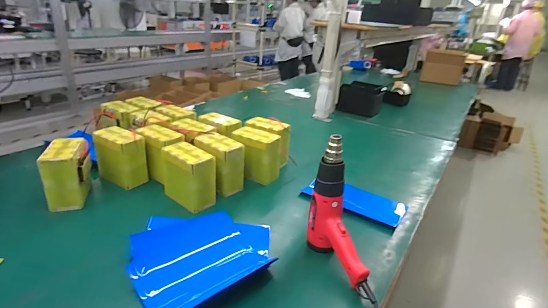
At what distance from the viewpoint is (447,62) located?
2.55 metres

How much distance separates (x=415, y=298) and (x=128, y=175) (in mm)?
1250

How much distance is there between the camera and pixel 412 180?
105.2 cm

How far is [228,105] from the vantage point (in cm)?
171.1

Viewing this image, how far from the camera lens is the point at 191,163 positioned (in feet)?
2.67

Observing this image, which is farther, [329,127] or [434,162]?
[329,127]

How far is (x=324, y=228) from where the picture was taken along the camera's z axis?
2.310ft

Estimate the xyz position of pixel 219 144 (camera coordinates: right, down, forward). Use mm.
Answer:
(-148, -25, 911)

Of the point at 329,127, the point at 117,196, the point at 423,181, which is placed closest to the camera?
the point at 117,196

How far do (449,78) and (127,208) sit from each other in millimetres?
2545

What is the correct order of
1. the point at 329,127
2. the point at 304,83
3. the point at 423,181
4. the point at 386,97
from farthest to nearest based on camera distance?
the point at 304,83
the point at 386,97
the point at 329,127
the point at 423,181

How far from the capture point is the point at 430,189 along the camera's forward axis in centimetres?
101.8

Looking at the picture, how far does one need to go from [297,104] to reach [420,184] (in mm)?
972

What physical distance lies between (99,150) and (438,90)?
8.057ft

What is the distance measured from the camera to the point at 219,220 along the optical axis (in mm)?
813

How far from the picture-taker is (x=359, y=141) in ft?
4.56

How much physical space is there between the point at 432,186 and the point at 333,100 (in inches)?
29.44

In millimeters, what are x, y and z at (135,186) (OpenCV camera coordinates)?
(-403, 95, 973)

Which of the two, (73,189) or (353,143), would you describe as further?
(353,143)

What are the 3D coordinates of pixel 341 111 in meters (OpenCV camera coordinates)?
(0.363, -0.229, 1.760)

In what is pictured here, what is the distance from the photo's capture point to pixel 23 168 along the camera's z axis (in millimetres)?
1116

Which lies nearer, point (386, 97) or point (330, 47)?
point (330, 47)

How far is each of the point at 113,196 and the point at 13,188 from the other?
0.38m
